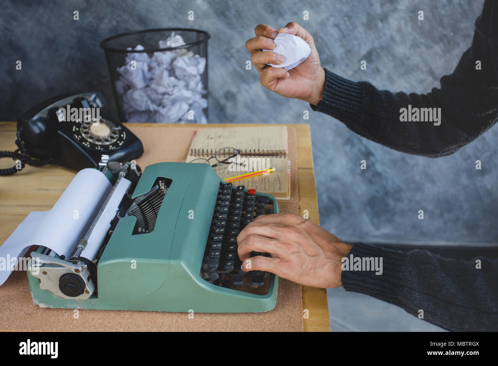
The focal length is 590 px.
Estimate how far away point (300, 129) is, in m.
1.263
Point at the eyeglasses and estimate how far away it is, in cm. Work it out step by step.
Position in the image: (217, 155)
Opposite edges: (190, 161), (240, 152)
Span in pixels = √((240 − 190)² + (161 − 152)²) = 51 px
True span ≈ 9.6 cm
Depth = focal length × true span / span in pixels = 590 × 9.6 / 51 = 111.1 cm
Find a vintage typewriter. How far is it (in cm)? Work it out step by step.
Position in the image: (159, 247)
Opposite edges: (28, 269), (277, 211)
Span in pixels = √((277 − 28)² + (269 − 211)²) = 256 px
True span ≈ 33.7 cm
Depth = focal length × true span / span in pixels = 590 × 33.7 / 256 = 77.7 cm
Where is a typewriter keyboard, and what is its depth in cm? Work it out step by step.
Position in the image: (226, 237)
Opposite edges: (225, 286), (239, 185)
Span in pixels = √((239 − 225)² + (286 − 185)²) = 102 px
True span ≈ 14.3 cm
Depth = focal length × true span / span in pixels = 590 × 14.3 / 102 = 82.7 cm
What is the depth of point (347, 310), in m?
1.618
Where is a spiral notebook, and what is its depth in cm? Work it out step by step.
Position in the image: (250, 155)
Opposite edges: (193, 138), (290, 169)
Span in pixels = √((290 − 193)² + (169 − 138)²) = 102 px
True span ≈ 19.5 cm
Depth = focal length × true span / span in pixels = 590 × 19.5 / 102 = 112.8 cm
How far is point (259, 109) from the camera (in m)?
1.576
